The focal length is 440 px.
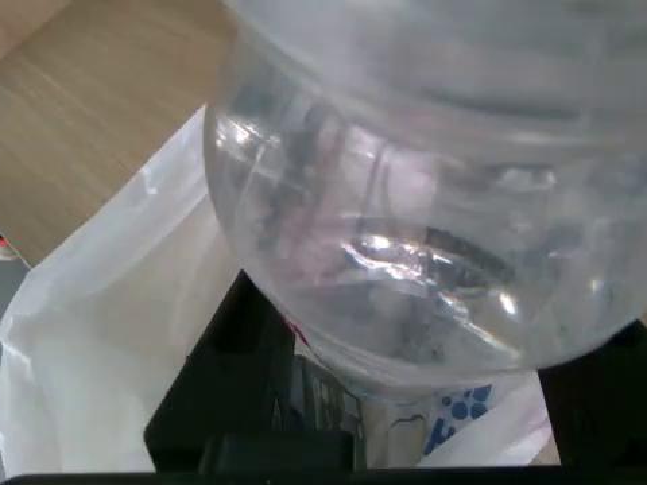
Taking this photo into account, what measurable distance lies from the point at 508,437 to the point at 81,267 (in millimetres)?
220

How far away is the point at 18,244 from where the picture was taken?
0.381 metres

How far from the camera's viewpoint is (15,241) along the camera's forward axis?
384 mm

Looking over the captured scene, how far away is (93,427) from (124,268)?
0.266 feet

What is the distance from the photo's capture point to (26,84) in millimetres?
499

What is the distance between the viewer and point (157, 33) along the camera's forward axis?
0.486 meters

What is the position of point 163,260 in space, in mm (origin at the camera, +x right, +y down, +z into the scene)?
(-92, 10, 264)

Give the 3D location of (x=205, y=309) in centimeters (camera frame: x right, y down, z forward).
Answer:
(-7.5, 4.3, 28.9)

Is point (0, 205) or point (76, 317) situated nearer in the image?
point (76, 317)

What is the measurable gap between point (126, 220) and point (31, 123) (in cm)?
30.0

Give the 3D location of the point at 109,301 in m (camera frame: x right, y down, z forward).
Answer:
(-0.116, 0.032, 0.251)

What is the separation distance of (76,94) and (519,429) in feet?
1.629

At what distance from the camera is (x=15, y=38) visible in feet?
1.694

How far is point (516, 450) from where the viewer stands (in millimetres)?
164

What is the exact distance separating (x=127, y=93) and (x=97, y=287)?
0.899ft

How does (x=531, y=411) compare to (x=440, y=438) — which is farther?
(x=440, y=438)

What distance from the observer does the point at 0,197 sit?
0.418m

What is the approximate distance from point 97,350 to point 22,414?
0.148 feet

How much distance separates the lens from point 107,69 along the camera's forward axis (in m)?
0.476

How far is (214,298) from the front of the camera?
0.960ft

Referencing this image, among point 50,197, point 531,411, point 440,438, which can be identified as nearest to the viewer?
point 531,411

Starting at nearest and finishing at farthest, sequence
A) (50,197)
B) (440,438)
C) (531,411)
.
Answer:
(531,411), (440,438), (50,197)

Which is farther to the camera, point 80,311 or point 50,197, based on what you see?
point 50,197
